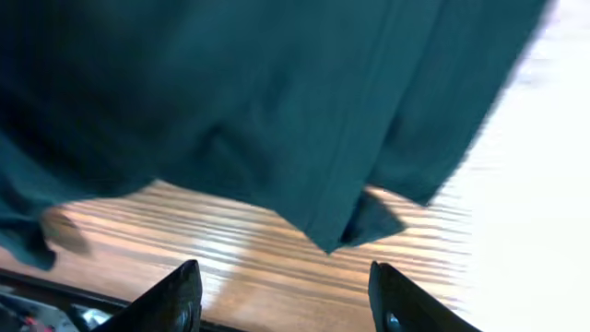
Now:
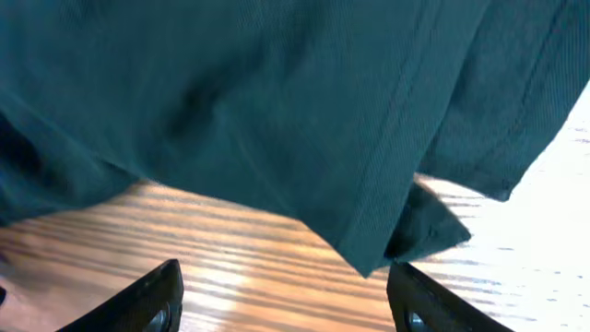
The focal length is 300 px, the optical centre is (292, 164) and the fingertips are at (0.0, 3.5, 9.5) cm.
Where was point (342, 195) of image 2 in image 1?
[310, 197]
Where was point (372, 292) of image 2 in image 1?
[338, 263]
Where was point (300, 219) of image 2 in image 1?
[278, 213]
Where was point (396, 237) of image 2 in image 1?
[349, 228]
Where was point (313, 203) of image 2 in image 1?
[287, 203]
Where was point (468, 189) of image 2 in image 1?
[402, 197]
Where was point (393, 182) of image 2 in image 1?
[344, 192]
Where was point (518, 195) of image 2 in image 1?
[437, 202]
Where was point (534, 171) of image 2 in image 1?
[445, 187]
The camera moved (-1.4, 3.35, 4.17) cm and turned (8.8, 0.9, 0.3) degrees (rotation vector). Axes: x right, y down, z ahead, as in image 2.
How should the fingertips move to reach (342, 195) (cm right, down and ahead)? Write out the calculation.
Match in image 1: (310, 197)
Lens distortion: small
Corrected for the turn = (310, 197) rotated by (-8.8, -0.9, -0.3) degrees = (306, 245)
Disparity in y = 245 - 195 = 50 px
Pixels from centre = 245 - 164 = 81 px
Depth = (focal length * move down - pixels from centre * move ahead) / disparity = (300 * 3.35 - 81 * 4.17) / 50 = (1005 - 337.77) / 50 = 667.23 / 50 = 13.3 cm
Right of the camera = (x - centre x) * depth / focal length = (342 - 292) * 13.3 / 300 = 2.2 cm
Down from the camera = (y - centre y) * depth / focal length = (195 - 164) * 13.3 / 300 = 1.4 cm
From the fingertips = (right, down, depth) - fingertips = (2.2, 1.4, 13.3) - (0.0, 3.5, 9.5) = (2.2, -2.1, 3.8) cm
Would the fingertips close on that exact spot? no
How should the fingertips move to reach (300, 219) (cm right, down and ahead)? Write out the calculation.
Match in image 1: (278, 213)
Lens distortion: small
Corrected for the turn = (278, 213) rotated by (-8.8, -0.9, -0.3) degrees = (273, 262)
Disparity in y = 262 - 219 = 43 px
Pixels from centre = 262 - 164 = 98 px
Depth = (focal length * move down - pixels from centre * move ahead) / disparity = (300 * 3.35 - 98 * 4.17) / 43 = (1005 - 408.66) / 43 = 596.34 / 43 = 13.9 cm
Right of the camera = (x - centre x) * depth / focal length = (300 - 292) * 13.9 / 300 = 0.4 cm
Down from the camera = (y - centre y) * depth / focal length = (219 - 164) * 13.9 / 300 = 2.5 cm
From the fingertips = (right, down, depth) - fingertips = (0.4, 2.5, 13.9) - (0.0, 3.5, 9.5) = (0.4, -1.0, 4.4) cm
Would the fingertips close on that exact spot? no
